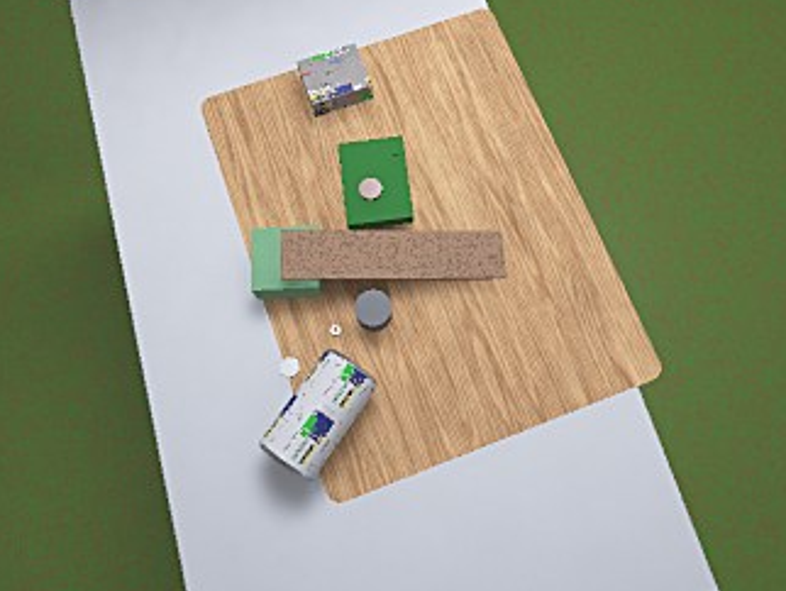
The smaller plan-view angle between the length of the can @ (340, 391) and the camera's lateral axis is 55°.
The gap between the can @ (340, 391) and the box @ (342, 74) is 29 cm.
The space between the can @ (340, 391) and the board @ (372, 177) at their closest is 15 cm.
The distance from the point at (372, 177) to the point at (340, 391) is 26 cm.
